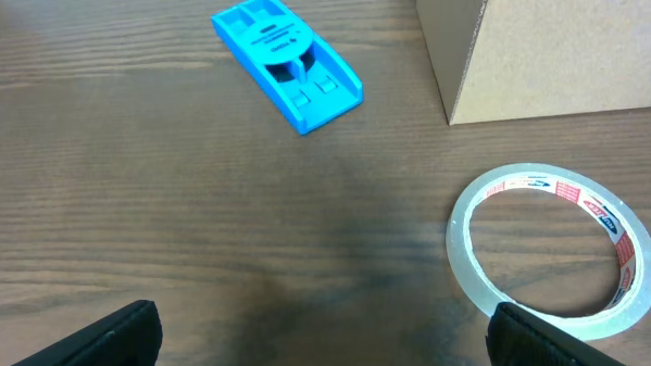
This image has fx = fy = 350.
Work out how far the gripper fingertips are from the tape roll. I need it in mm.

159 mm

